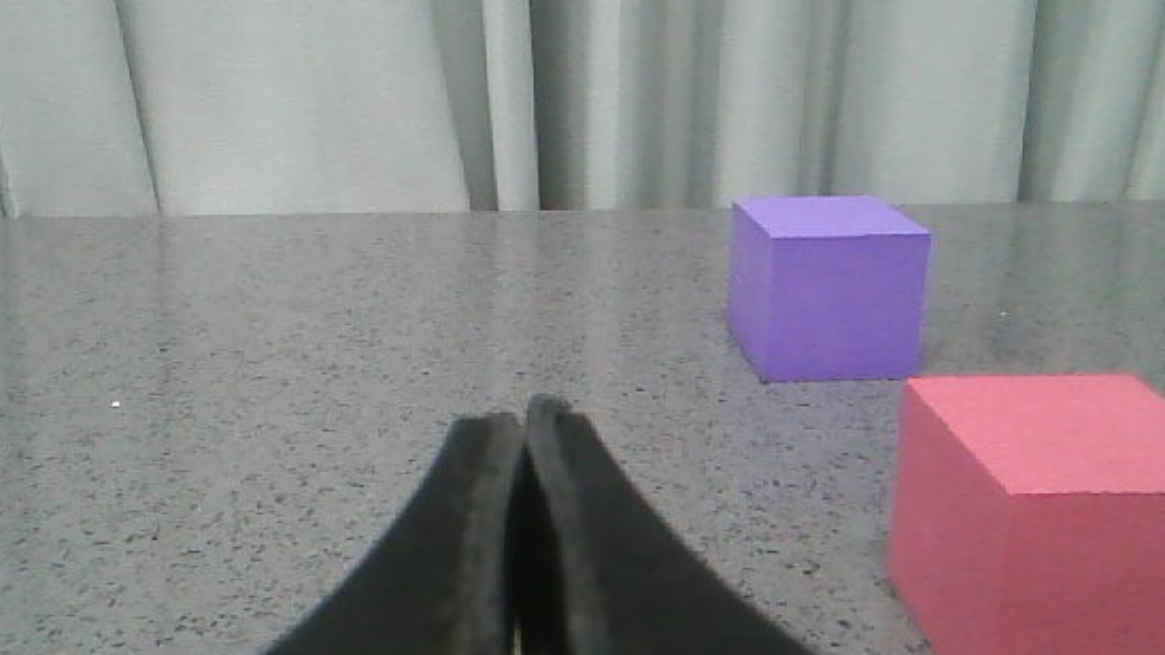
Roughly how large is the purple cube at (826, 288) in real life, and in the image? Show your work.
Actual size: about 8.0 cm
Edge pixels: (730, 288), (923, 288)
Size in pixels = 923 - 730 = 193 px
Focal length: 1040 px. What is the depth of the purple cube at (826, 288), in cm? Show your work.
Depth = focal length * actual size / size in pixels = 1040 * 8.0 / 193 = 43.1 cm
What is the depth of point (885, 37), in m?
0.66
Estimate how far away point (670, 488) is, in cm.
33.5
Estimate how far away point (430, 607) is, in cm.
7.6
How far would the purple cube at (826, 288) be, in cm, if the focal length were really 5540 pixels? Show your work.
Depth = focal length * actual size / size in pixels = 5540 * 8.0 / 193 = 229.6 cm
